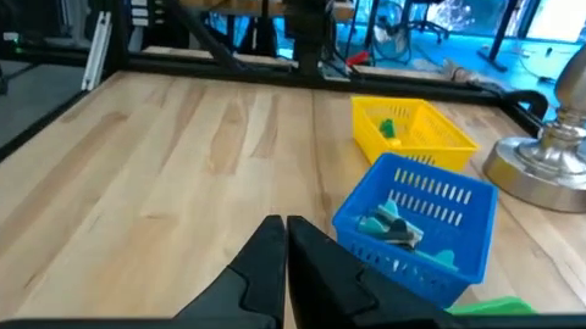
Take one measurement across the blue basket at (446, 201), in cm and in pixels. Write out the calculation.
Physical size: about 11.8 cm
Edges: (359, 183), (486, 258)
Size in pixels = sqrt((486 - 359)^2 + (258 - 183)^2) = 147 px
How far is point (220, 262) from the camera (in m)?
0.35
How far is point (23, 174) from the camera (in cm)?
44.2
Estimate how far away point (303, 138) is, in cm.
57.0
